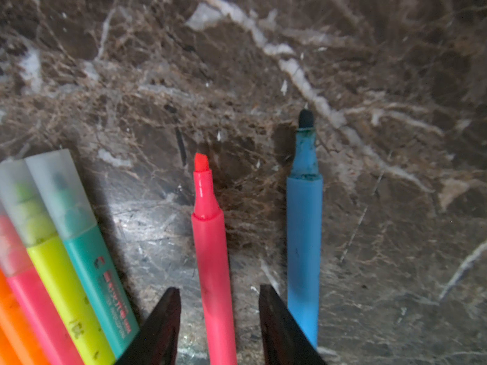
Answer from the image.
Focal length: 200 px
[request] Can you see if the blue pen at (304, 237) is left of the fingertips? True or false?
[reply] False.
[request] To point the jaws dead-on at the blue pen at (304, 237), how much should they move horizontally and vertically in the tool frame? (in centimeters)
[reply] Right by 3.8 cm, up by 2.6 cm.
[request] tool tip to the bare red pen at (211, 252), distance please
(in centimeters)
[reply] 2.2 cm.
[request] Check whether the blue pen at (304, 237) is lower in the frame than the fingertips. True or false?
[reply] False.
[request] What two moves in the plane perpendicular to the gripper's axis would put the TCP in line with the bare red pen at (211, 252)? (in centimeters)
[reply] Left by 0.4 cm, up by 2.1 cm.
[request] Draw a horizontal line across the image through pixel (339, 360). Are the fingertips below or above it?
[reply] Above.
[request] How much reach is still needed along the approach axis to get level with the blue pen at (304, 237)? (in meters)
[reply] 0.009 m.
